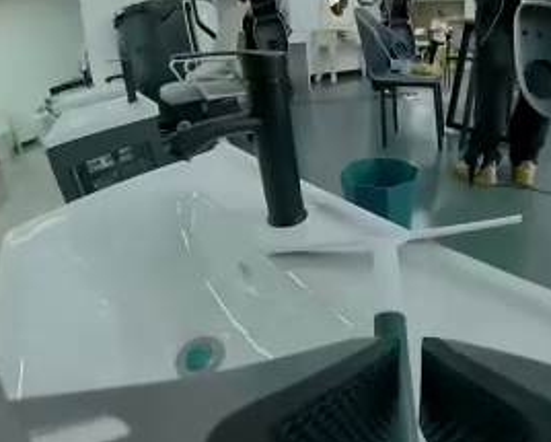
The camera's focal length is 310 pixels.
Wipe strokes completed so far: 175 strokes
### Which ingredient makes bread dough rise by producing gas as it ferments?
Yeast

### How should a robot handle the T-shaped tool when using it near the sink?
Hold it firmly by its handle and keep the crossbar from knocking into the faucet.

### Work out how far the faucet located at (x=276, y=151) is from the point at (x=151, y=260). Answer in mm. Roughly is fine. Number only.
204

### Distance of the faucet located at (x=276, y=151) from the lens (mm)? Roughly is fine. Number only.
301

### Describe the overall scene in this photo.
A gripper holds a white T-shaped tool with a green handle over a glossy white sink that has a black faucet. Behind it is a room with a grey floor, chairs and a teal bin. Someone in dark trousers and yellowish shoes stands off to the right.

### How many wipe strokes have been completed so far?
175 strokes have been completed so far.

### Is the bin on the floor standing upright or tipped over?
Standing upright

